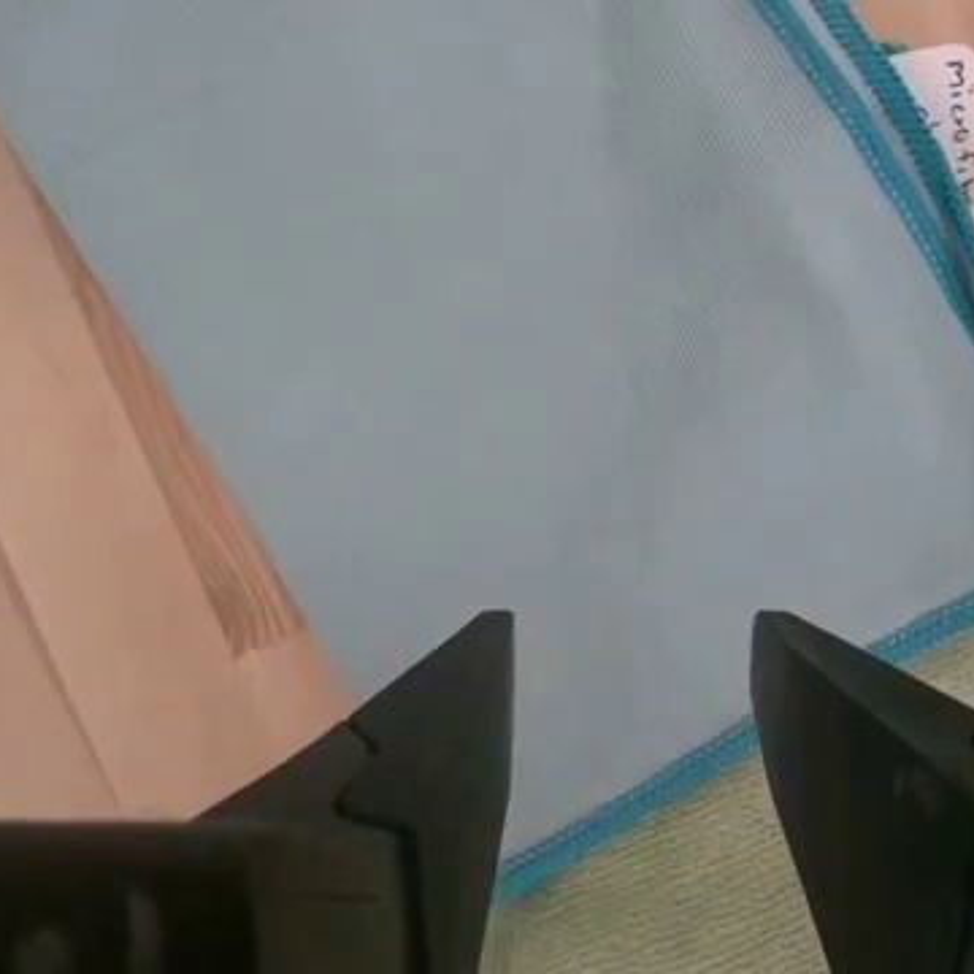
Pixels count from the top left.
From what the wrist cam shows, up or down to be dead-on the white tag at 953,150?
up
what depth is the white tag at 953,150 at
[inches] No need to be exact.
8 inches
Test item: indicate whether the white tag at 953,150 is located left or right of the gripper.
right
